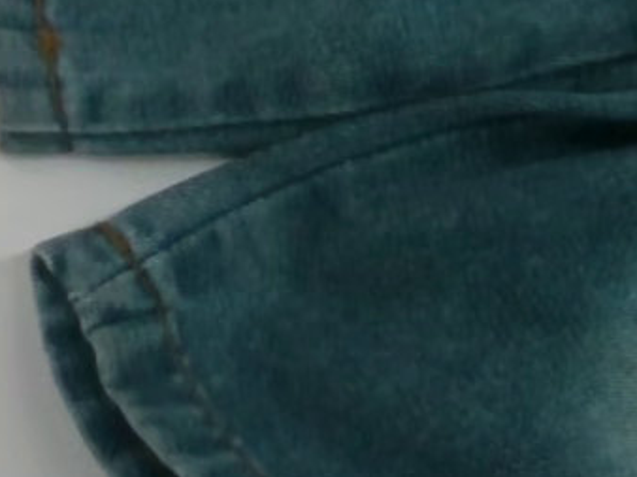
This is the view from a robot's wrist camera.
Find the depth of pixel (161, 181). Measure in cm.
25.5

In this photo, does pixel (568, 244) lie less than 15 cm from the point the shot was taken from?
No.

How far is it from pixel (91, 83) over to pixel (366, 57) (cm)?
6.0

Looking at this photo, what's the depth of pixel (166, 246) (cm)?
24.3

